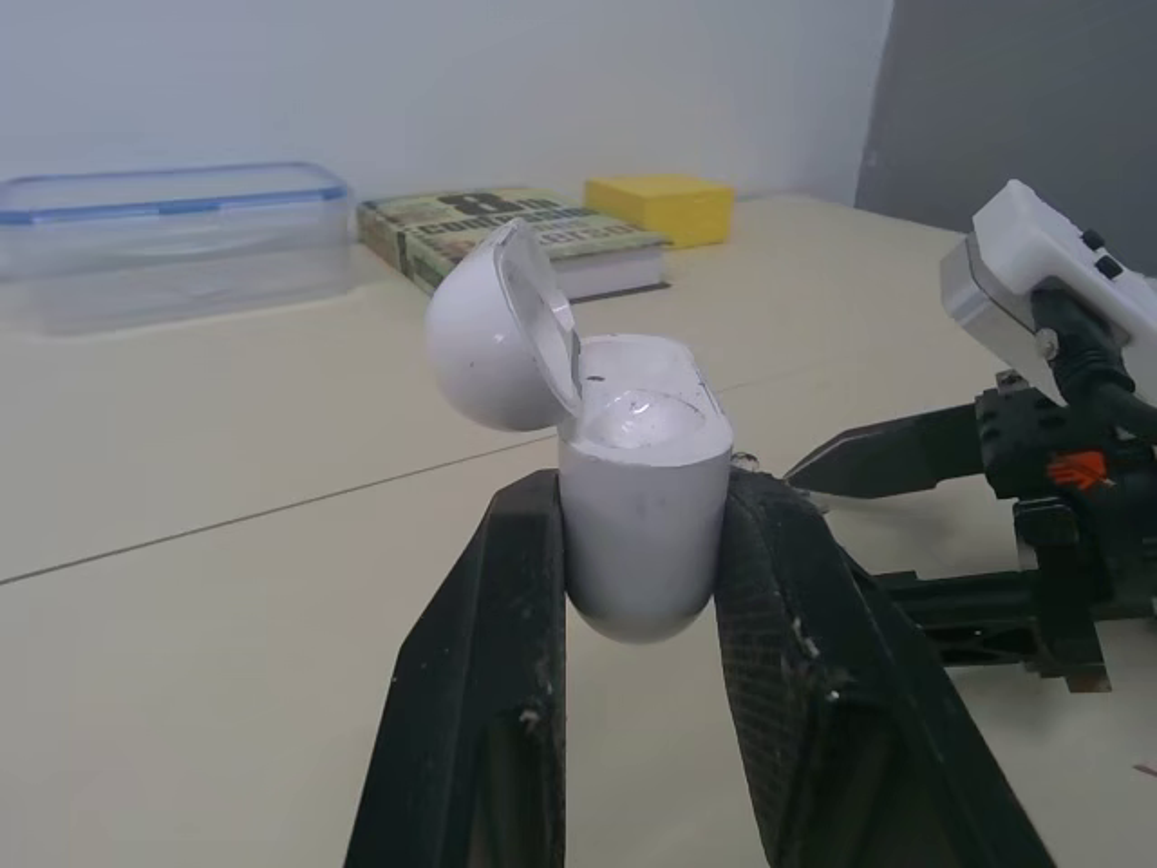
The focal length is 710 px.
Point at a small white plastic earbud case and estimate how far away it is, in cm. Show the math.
Position in the image: (644, 433)
Edge pixels: (486, 241), (707, 599)
Size in the image = √((707 − 486)² + (599 − 241)²) = 421 px
True size ≈ 4.9 cm
Depth = focal length × true size ÷ size in the image = 710 × 4.9 ÷ 421 = 8.3 cm
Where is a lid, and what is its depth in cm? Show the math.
Position in the image: (499, 320)
Edge pixels: (472, 254), (534, 429)
Size in the image = √((534 − 472)² + (429 − 254)²) = 186 px
True size ≈ 2.1 cm
Depth = focal length × true size ÷ size in the image = 710 × 2.1 ÷ 186 = 8.0 cm
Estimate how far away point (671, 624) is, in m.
0.087
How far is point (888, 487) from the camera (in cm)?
25.7
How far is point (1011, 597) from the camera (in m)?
0.174
